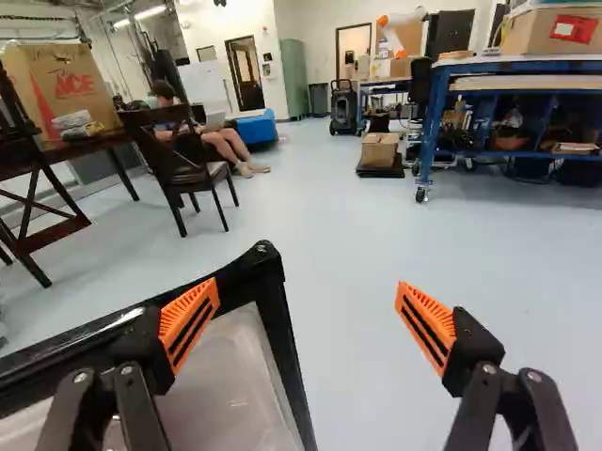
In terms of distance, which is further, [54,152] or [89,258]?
[89,258]

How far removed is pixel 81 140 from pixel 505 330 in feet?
8.73

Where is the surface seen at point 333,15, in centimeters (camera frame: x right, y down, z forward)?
(56.6, -534.9, 537.2)

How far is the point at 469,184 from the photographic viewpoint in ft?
7.10

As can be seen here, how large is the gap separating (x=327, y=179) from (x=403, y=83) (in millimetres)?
2523

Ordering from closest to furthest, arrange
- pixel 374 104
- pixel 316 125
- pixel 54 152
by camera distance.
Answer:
pixel 54 152
pixel 374 104
pixel 316 125

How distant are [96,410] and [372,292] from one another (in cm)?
116.6

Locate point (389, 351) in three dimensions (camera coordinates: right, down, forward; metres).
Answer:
(0.320, 0.472, 0.900)

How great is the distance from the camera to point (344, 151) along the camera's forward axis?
3.45 meters

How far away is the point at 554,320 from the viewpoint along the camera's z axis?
0.96 m

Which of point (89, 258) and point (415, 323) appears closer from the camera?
point (415, 323)

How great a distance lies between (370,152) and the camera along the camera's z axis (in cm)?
263.0

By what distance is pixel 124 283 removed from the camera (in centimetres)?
135.0

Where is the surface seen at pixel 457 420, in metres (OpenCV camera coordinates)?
(0.055, 0.070, 0.083)

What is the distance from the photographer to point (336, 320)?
1035mm

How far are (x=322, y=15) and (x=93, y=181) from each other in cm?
620.1

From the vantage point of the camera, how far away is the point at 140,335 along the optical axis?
109 mm

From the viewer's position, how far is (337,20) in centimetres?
540.4

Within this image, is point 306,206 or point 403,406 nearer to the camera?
point 403,406

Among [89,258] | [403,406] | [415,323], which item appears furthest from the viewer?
[89,258]

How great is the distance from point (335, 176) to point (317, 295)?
178.5 centimetres

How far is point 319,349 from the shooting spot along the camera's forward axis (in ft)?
3.04

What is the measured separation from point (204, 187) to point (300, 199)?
0.86 m
